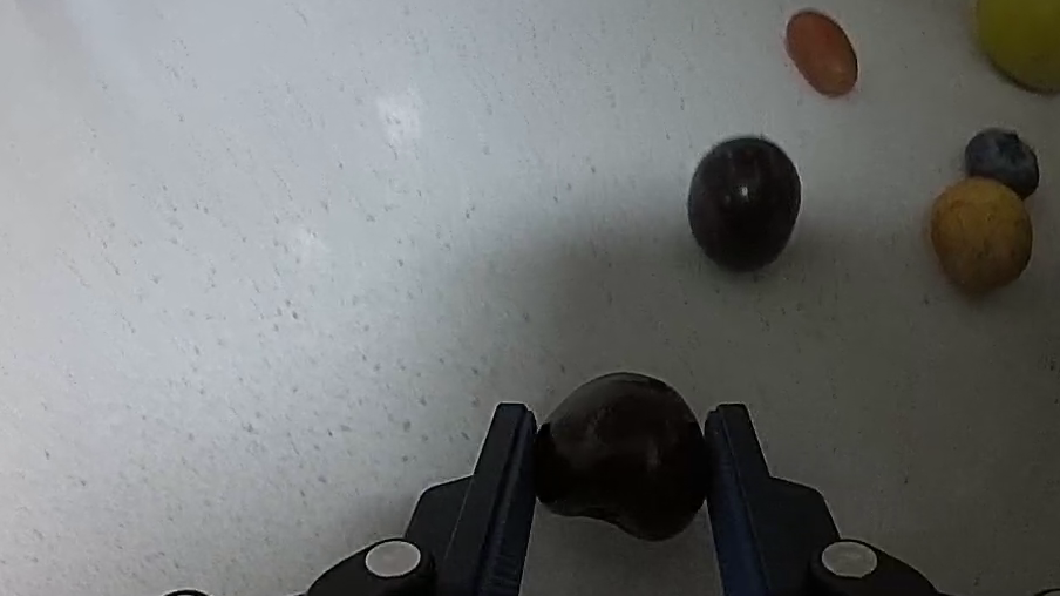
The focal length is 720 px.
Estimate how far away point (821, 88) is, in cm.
19.8
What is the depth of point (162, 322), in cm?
15.2
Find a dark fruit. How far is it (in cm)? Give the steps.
Location: (624, 447)
Endpoints: (605, 520), (647, 377)
Span in pixels = √((647 - 605)² + (520 - 377)²) = 149 px
True span ≈ 2.4 cm
Depth = focal length · true span / span in pixels = 720 · 2.4 / 149 = 11.6 cm
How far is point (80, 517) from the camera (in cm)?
12.1
